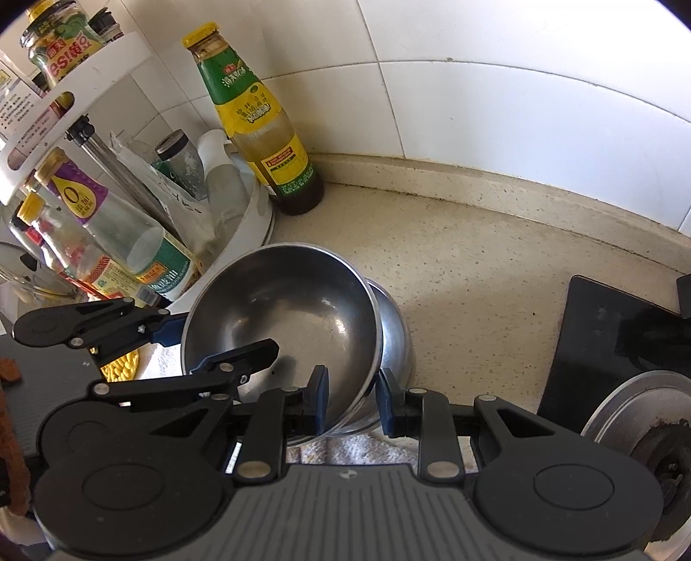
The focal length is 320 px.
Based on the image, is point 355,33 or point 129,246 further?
point 129,246

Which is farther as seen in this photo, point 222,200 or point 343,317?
point 222,200

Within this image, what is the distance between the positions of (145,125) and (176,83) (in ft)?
0.42

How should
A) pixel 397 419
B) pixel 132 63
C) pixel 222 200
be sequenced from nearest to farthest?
pixel 397 419 < pixel 132 63 < pixel 222 200

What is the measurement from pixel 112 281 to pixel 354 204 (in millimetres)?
310

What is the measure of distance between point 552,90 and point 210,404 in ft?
1.01

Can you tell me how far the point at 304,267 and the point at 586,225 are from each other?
11.68 inches

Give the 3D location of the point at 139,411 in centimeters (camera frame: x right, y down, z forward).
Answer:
(-8.7, 4.6, 10.8)

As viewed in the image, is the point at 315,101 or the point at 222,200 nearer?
the point at 315,101

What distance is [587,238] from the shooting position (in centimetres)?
27.4

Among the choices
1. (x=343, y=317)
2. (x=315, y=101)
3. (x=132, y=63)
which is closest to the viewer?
(x=343, y=317)

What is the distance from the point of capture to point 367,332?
0.15 metres

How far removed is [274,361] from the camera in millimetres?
178

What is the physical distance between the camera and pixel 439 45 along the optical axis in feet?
0.66

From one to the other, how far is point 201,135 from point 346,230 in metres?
0.34

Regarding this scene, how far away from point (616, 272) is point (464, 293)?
0.570 feet

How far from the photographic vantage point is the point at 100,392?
0.10m

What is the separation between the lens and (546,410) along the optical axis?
0.22m

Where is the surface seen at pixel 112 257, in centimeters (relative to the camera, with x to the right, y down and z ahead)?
(-24.9, -4.5, 27.2)

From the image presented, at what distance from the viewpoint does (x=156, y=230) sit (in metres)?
0.28

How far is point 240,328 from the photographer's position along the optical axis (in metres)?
0.18

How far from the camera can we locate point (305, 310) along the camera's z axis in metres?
0.18

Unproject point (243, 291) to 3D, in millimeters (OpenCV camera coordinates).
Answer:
(-60, -5, 181)
